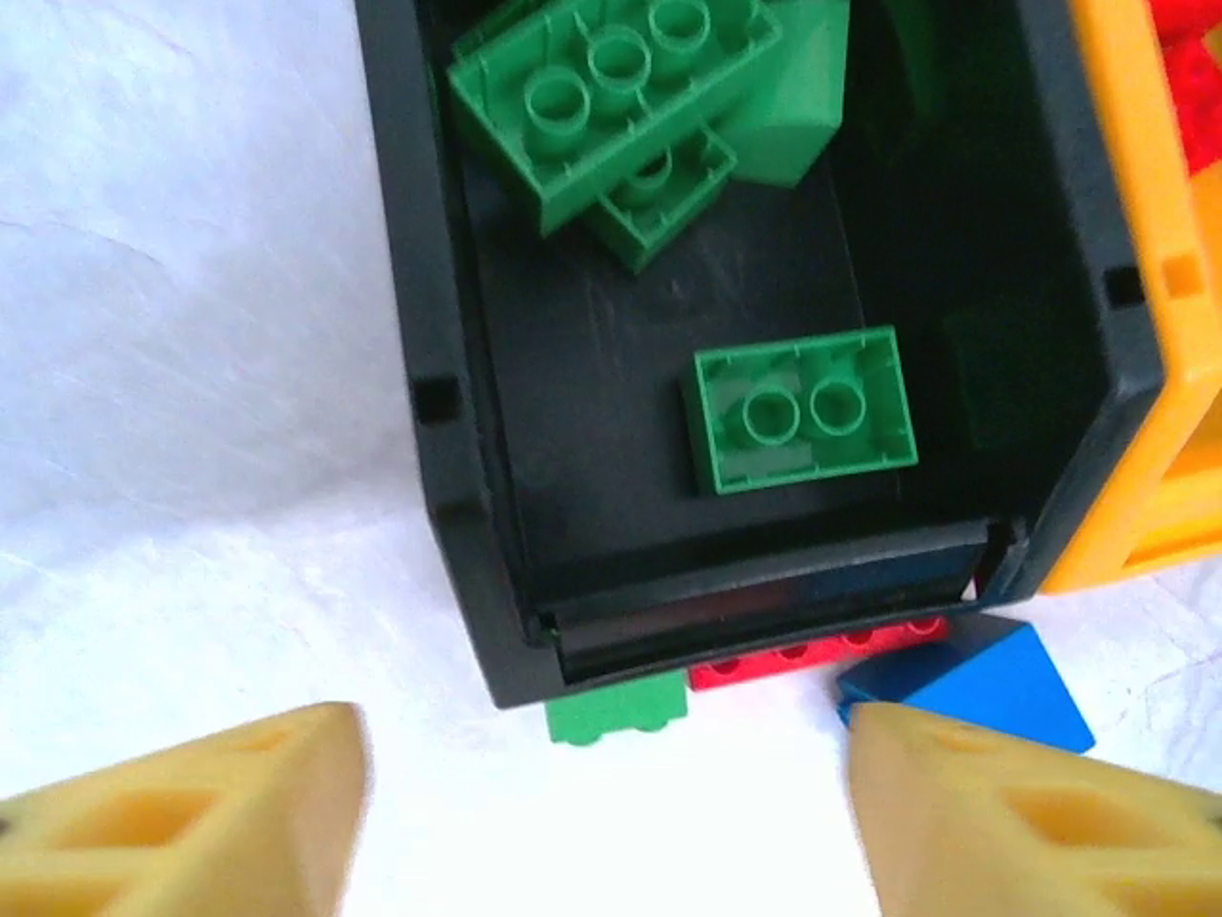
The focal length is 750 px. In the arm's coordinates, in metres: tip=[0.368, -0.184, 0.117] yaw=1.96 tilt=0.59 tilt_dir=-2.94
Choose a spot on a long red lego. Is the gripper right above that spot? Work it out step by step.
Long red lego: at (875, 640)
Going straight down, the gripper lands at: (569, 673)
Error right in the picture ~ 0.072 m
Error up in the picture ~ 0.003 m
Picture right, in the arm's axes = (cos(yaw), sin(yaw)) = (cos(1.96), sin(1.96)) = (-0.379, 0.925)
Picture up, in the arm's axes = (-sin(yaw), cos(yaw)) = (-0.925, -0.379)
Move = error right * picture right + error up * picture up = 0.072 * (-0.379, 0.925) + 0.003 * (-0.925, -0.379) = (-0.030, 0.065) m
New position = tip + move = (0.368, -0.184) + (-0.030, 0.065) = (0.338, -0.119) m
Length of the move = sqrt((-0.030)**2 + 0.065**2) = 0.072 m
Lined up (within 0.02 m)? 0.072 >= 0.02, so no
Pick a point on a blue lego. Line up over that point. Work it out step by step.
Blue lego: at (995, 679)
Going straight down, the gripper lands at: (569, 673)
Error right in the picture ~ 0.095 m
Error up in the picture ~ -0.005 m
Picture right, in the arm's axes = (cos(yaw), sin(yaw)) = (cos(1.96), sin(1.96)) = (-0.379, 0.925)
Picture up, in the arm's axes = (-sin(yaw), cos(yaw)) = (-0.925, -0.379)
Move = error right * picture right + error up * picture up = 0.095 * (-0.379, 0.925) + (-0.005) * (-0.925, -0.379) = (-0.031, 0.090) m
New position = tip + move = (0.368, -0.184) + (-0.031, 0.090) = (0.337, -0.094) m
Length of the move = sqrt((-0.031)**2 + 0.090**2) = 0.095 m
Already lined up (within 0.02 m)? 0.095 >= 0.02, so no
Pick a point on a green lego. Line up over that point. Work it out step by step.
Green lego: at (642, 705)
Going straight down, the gripper lands at: (569, 673)
Error right in the picture ~ 0.017 m
Error up in the picture ~ -0.010 m
Picture right, in the arm's axes = (cos(yaw), sin(yaw)) = (cos(1.96), sin(1.96)) = (-0.379, 0.925)
Picture up, in the arm's axes = (-sin(yaw), cos(yaw)) = (-0.925, -0.379)
Move = error right * picture right + error up * picture up = 0.017 * (-0.379, 0.925) + (-0.010) * (-0.925, -0.379) = (0.003, 0.020) m
New position = tip + move = (0.368, -0.184) + (0.003, 0.020) = (0.371, -0.164) m
Length of the move = sqrt(0.003**2 + 0.020**2) = 0.02022 m
Already lined up (within 0.02 m)? 0.02022 >= 0.02, so no
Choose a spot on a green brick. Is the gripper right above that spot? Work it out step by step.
Green brick: at (646, 211)
Going straight down, the gripper lands at: (569, 673)
Error right in the picture ~ 0.019 m
Error up in the picture ~ 0.104 m
Picture right, in the arm's axes = (cos(yaw), sin(yaw)) = (cos(1.96), sin(1.96)) = (-0.379, 0.925)
Picture up, in the arm's axes = (-sin(yaw), cos(yaw)) = (-0.925, -0.379)
Move = error right * picture right + error up * picture up = 0.019 * (-0.379, 0.925) + 0.104 * (-0.925, -0.379) = (-0.103, -0.022) m
New position = tip + move = (0.368, -0.184) + (-0.103, -0.022) = (0.265, -0.206) m
Length of the move = sqrt((-0.103)**2 + (-0.022)**2) = 0.105 m
Lined up (within 0.02 m)? 0.105 >= 0.02, so no
